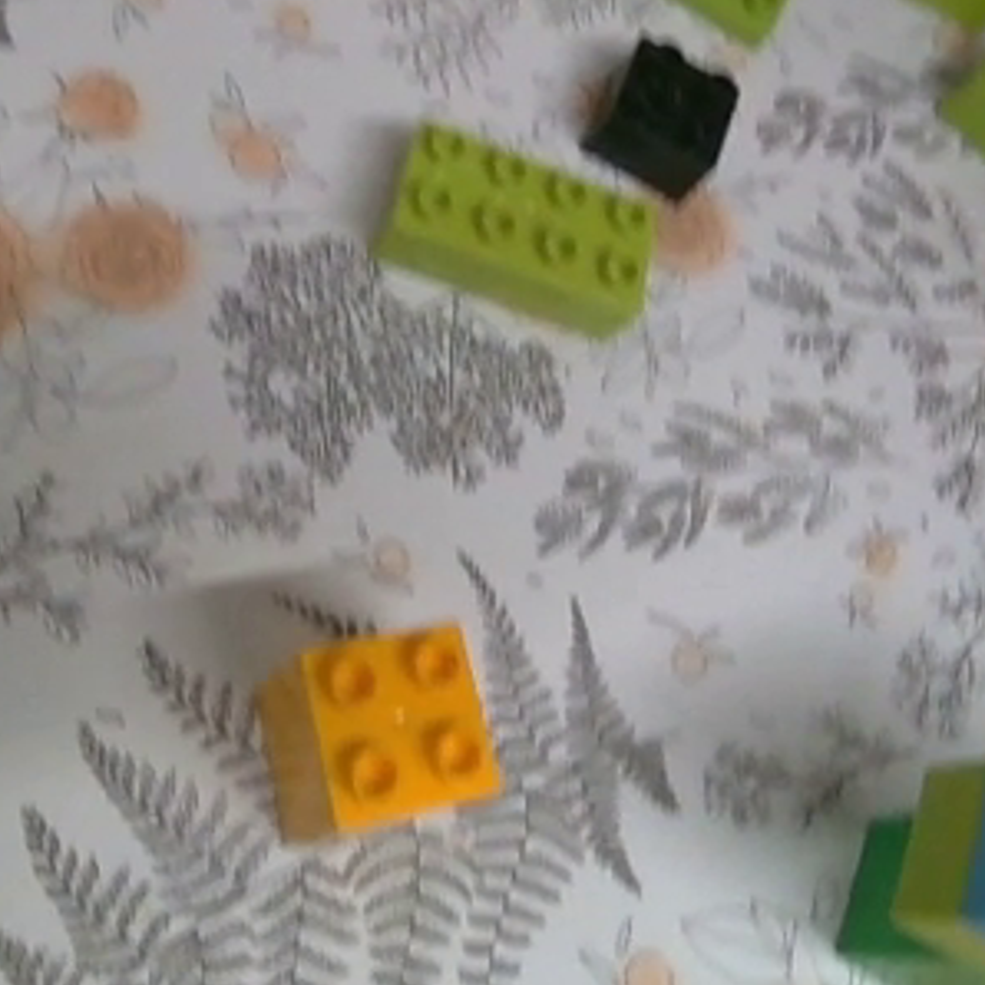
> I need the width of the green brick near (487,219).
34 mm
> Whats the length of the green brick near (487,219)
63 mm
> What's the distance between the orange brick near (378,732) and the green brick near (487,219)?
123 mm
